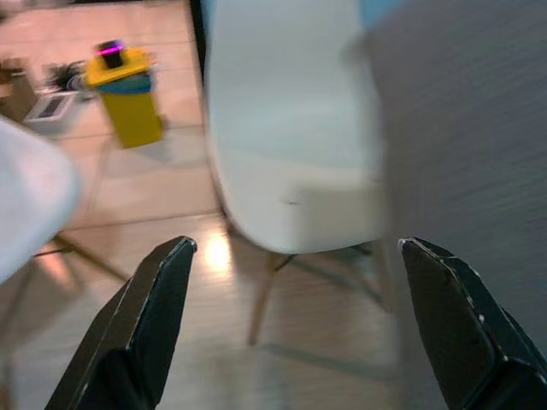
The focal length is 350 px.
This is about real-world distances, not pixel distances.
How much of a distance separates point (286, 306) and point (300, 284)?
2.67 inches

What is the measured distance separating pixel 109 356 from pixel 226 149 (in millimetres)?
607

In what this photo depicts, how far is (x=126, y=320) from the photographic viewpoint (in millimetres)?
73

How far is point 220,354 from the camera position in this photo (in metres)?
0.804

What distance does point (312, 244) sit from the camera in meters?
0.482

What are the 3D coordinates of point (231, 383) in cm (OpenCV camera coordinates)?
(-10.2, 40.1, 77.7)

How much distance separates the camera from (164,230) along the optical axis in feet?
3.308

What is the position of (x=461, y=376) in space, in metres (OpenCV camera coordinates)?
(0.041, 0.038, 0.077)

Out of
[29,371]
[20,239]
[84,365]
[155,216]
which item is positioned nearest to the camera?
[84,365]

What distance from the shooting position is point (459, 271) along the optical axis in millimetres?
85

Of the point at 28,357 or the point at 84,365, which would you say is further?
the point at 28,357

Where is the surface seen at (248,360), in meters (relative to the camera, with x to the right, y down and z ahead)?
(-0.065, 0.361, 0.798)

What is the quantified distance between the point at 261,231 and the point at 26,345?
70.2cm

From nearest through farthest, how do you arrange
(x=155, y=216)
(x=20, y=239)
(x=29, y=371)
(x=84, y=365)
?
(x=84, y=365) → (x=20, y=239) → (x=29, y=371) → (x=155, y=216)

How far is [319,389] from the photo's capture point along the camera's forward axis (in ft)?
2.539

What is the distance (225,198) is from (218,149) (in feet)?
0.399

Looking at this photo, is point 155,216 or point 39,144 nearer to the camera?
point 39,144

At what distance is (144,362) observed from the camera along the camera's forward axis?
72mm

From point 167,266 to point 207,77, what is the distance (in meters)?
0.617

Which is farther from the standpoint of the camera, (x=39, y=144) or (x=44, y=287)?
(x=44, y=287)

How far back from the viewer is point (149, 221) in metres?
1.034

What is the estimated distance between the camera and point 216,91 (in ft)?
2.141
